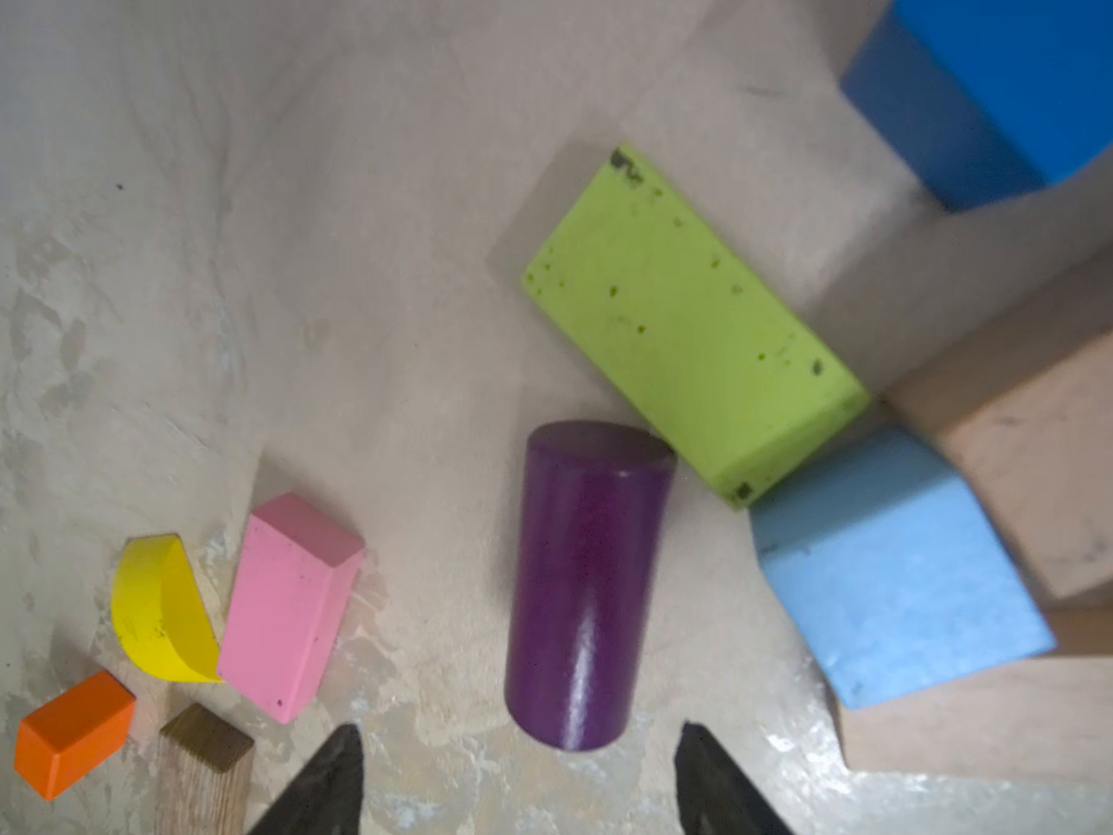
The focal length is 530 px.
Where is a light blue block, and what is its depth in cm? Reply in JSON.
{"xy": [891, 568], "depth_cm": 8.0}
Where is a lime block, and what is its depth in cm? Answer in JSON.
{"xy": [691, 324], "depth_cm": 9.4}
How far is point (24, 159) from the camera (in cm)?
15.8
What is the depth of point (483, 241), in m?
0.119
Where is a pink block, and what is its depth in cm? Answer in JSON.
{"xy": [289, 603], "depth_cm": 14.8}
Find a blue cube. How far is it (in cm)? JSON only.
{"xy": [1045, 88], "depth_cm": 6.2}
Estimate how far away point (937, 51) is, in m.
0.064
